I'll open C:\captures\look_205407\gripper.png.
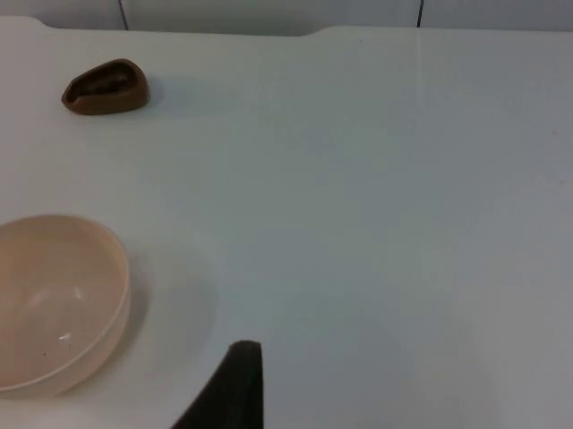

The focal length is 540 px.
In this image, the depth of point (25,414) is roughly 401 mm.
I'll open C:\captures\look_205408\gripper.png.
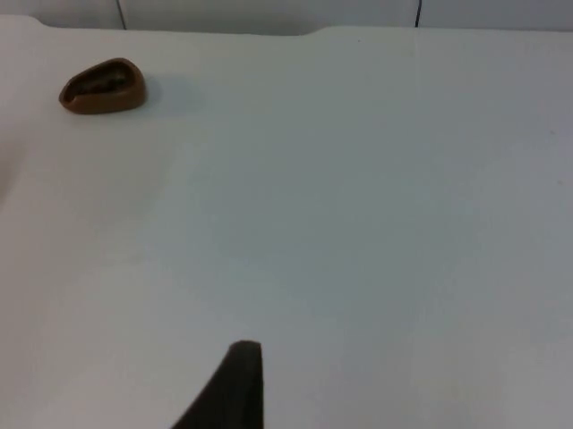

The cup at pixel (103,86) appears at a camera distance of 612 mm.
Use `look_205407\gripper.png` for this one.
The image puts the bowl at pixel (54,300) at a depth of 462 mm.
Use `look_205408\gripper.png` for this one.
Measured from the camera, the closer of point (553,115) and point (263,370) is point (263,370).
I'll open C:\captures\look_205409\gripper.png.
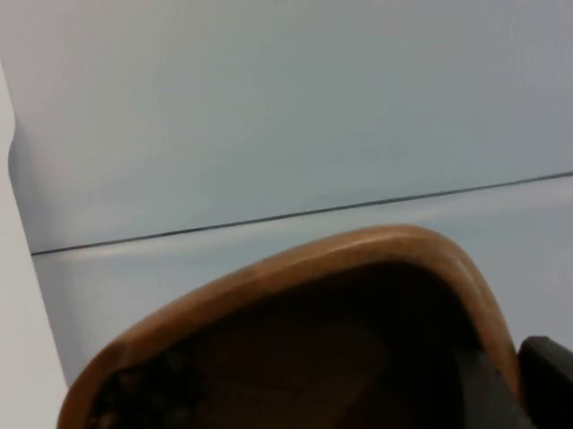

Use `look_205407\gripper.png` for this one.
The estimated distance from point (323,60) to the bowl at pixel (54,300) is 426 mm.
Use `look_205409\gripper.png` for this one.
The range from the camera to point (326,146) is 542 mm.
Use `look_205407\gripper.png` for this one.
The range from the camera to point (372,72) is 662 mm.
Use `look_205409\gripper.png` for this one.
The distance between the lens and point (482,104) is 534 mm.
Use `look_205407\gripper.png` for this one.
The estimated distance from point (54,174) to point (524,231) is 461 mm.
